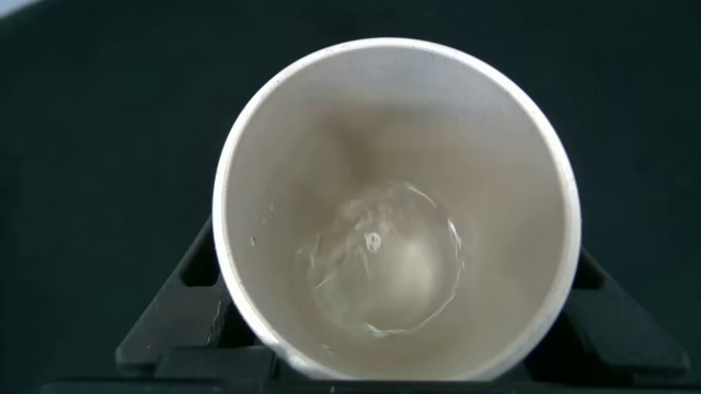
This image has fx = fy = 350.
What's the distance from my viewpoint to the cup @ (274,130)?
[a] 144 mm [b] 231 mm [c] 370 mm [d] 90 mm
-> [d] 90 mm
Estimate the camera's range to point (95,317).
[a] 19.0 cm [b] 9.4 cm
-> [a] 19.0 cm
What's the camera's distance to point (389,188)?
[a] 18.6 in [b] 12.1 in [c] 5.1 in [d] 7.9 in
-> [c] 5.1 in
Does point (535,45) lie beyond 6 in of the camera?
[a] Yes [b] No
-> [a] Yes
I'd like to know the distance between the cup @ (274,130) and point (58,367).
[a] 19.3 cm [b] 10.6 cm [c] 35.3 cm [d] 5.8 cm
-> [a] 19.3 cm
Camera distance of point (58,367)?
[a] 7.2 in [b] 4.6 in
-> [a] 7.2 in
